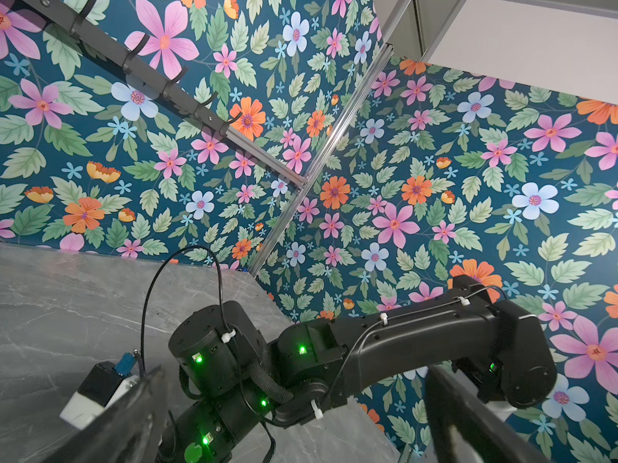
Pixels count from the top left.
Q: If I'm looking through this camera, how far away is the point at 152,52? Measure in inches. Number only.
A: 19.6
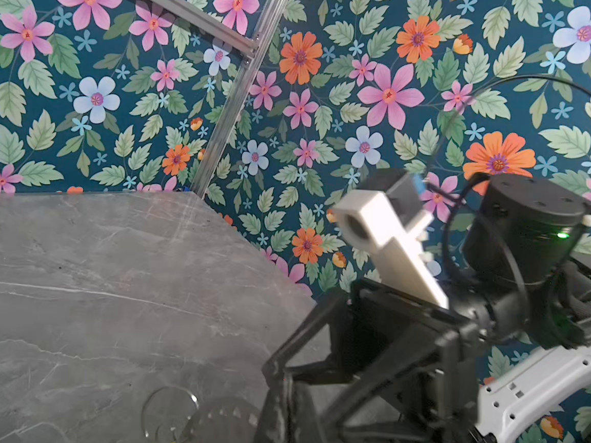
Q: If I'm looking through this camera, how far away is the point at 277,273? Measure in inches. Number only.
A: 32.3
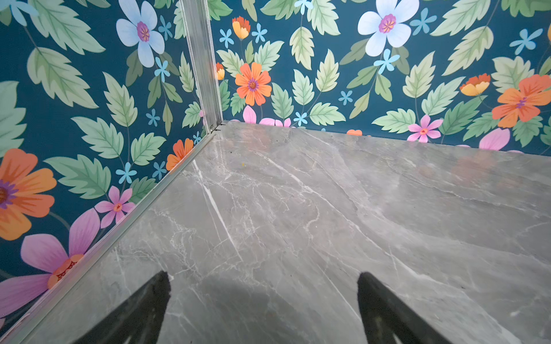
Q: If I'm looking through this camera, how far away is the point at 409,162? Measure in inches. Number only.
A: 12.8
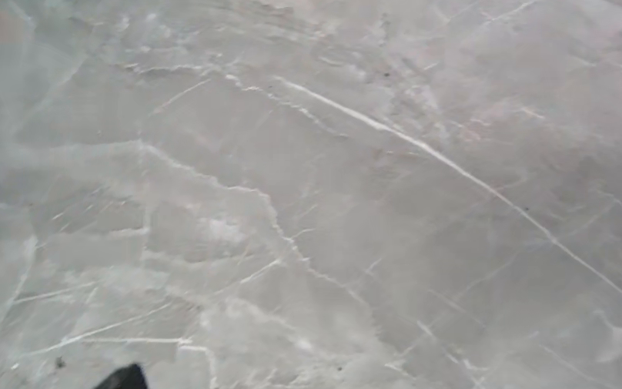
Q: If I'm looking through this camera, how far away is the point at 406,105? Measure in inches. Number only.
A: 15.9
